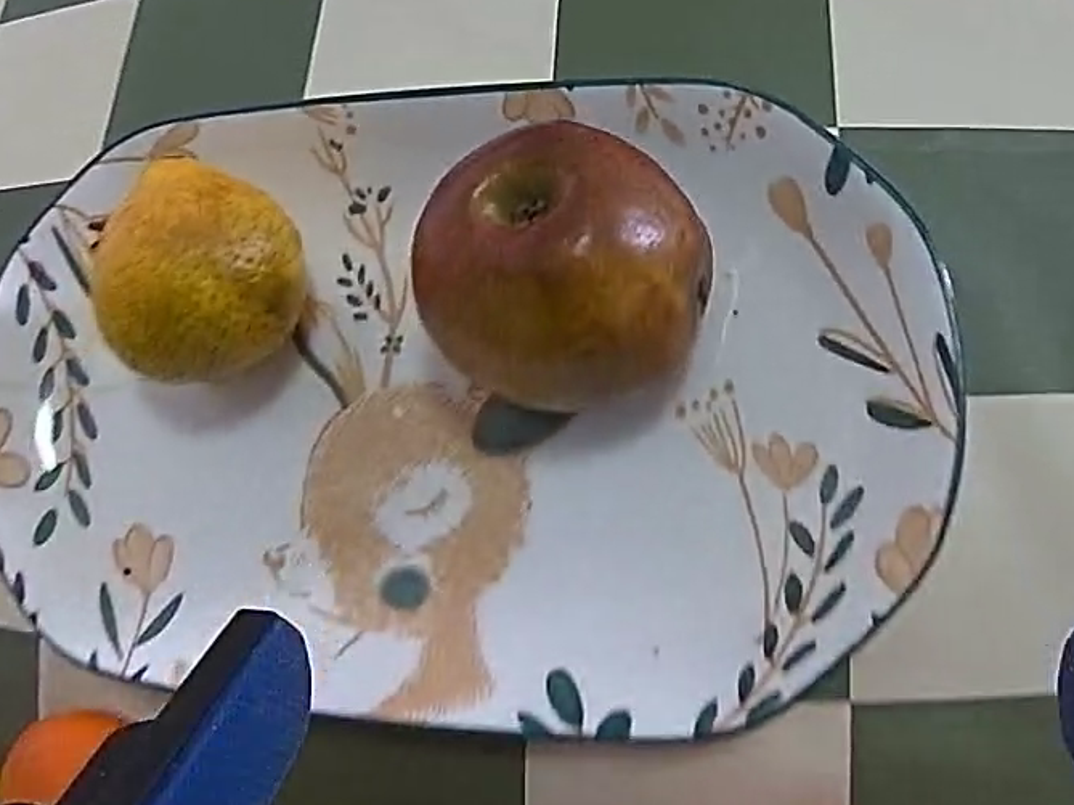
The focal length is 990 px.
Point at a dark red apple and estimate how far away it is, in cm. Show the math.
Position in the image: (557, 253)
Opposite edges: (429, 333), (689, 203)
Size in pixels = sqrt((689 - 429)^2 + (333 - 203)^2) = 291 px
True size ≈ 6.1 cm
Distance from the camera = focal length * true size / size in pixels = 990 * 6.1 / 291 = 20.8 cm
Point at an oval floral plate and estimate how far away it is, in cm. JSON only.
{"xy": [655, 564], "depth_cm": 23.1}
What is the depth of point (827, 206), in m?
0.235
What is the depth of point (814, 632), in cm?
20.9
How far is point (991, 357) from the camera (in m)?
0.243
